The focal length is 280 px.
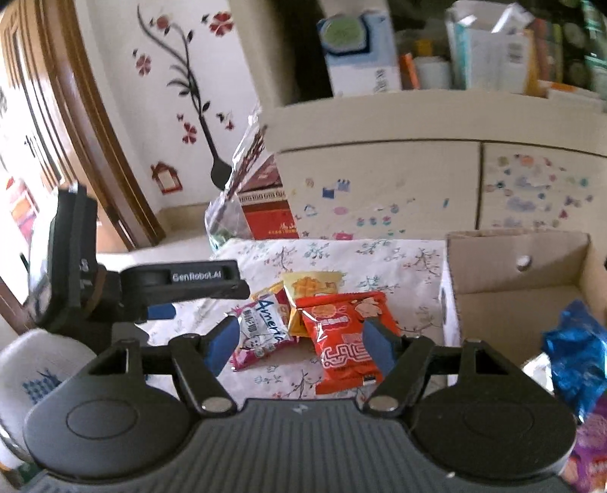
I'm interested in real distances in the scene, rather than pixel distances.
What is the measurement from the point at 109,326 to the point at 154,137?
3.600 ft

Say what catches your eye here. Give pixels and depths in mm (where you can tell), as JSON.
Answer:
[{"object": "cardboard box", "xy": [512, 292], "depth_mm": 240}, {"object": "yellow packet", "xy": [311, 283], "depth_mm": 303}, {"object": "blue packet", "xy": [577, 349]}, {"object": "pink-and-white packet", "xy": [262, 330], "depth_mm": 290}, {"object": "purple packet", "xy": [592, 448]}, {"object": "cream cabinet", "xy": [379, 182], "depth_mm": 334}]

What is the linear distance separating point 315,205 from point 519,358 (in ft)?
1.037

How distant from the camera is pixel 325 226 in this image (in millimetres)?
407

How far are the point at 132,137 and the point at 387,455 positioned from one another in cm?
136.3

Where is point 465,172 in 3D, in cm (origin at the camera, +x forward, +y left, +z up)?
(28.1, -19.4, 9.8)

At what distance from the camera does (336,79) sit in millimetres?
286

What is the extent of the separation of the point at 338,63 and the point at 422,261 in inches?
10.22

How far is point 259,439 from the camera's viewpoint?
0.151 feet

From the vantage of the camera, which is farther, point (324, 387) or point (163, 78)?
point (163, 78)

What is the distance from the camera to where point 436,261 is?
12.74 inches

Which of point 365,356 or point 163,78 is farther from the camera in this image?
point 163,78

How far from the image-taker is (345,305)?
0.869 feet

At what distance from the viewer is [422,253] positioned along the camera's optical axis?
13.23 inches

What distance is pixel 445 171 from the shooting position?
0.290m

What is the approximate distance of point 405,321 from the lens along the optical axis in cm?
27.1

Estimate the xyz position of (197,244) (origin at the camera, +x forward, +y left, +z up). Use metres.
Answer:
(1.118, 0.425, 0.045)

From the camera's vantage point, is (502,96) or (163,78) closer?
(502,96)
